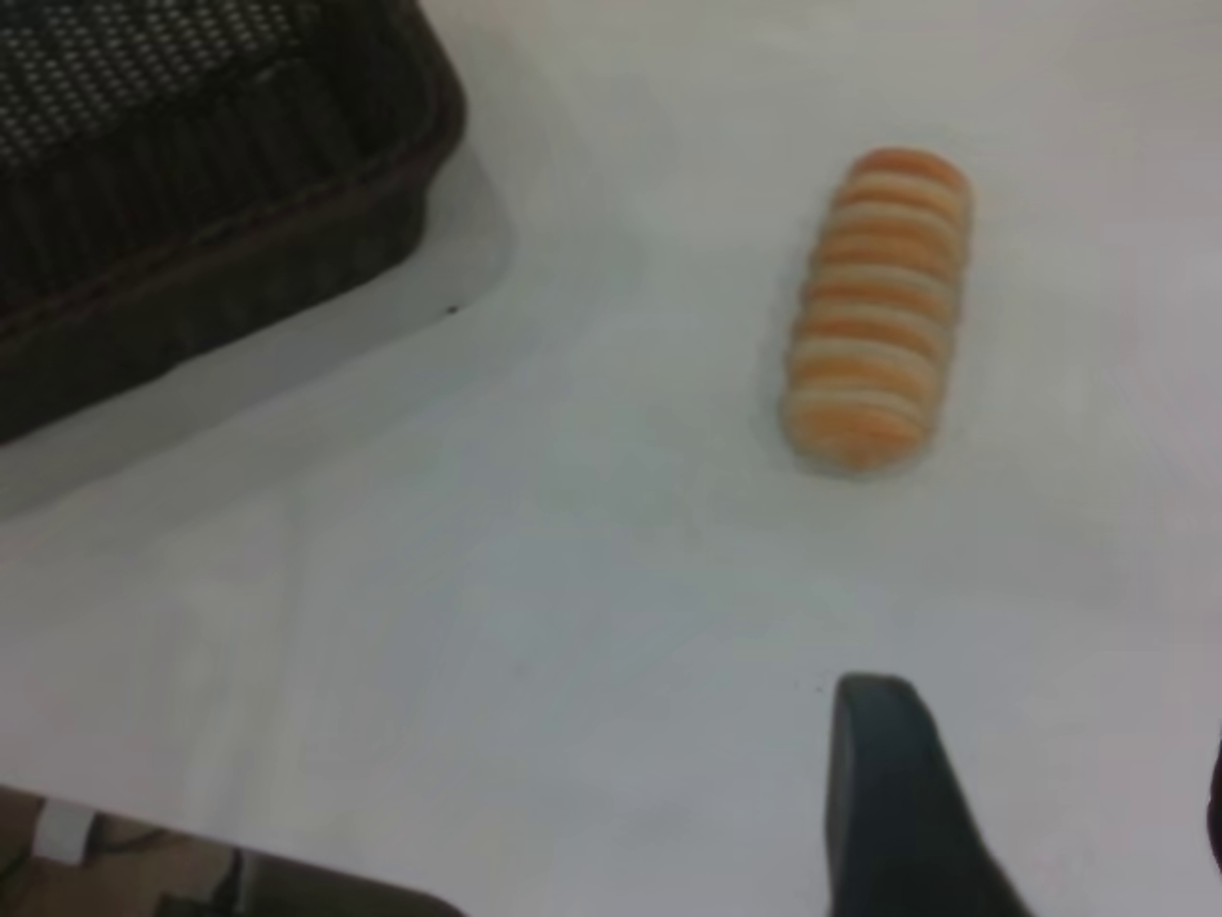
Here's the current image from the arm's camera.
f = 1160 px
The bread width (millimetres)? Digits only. 64
